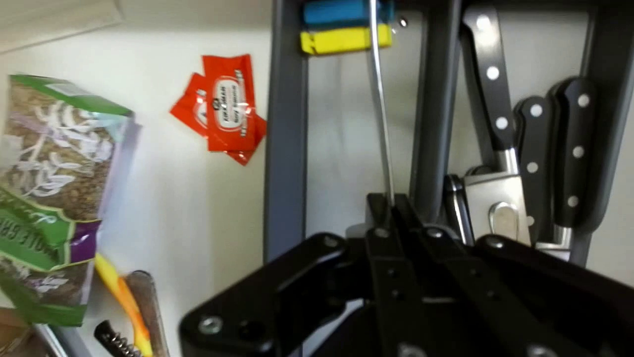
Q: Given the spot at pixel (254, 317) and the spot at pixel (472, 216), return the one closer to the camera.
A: The spot at pixel (254, 317)
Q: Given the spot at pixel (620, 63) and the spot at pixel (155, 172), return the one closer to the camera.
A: The spot at pixel (620, 63)
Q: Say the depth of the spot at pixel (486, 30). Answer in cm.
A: 23.6 centimetres
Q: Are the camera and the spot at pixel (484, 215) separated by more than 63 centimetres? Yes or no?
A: No
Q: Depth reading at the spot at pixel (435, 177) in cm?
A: 25.3 centimetres
